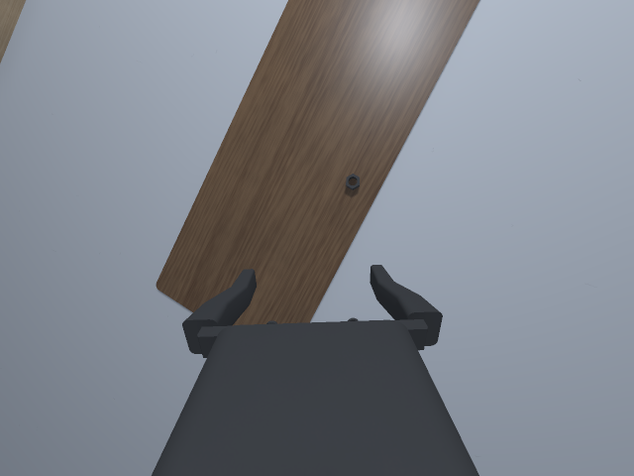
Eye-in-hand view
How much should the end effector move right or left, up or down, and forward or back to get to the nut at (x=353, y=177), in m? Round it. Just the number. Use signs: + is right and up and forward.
0.05, 0.04, 0.17
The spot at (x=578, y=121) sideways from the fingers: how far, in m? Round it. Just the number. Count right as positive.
0.28
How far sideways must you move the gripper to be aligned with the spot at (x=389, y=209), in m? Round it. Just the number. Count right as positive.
0.09
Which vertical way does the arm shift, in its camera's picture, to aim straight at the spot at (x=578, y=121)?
up
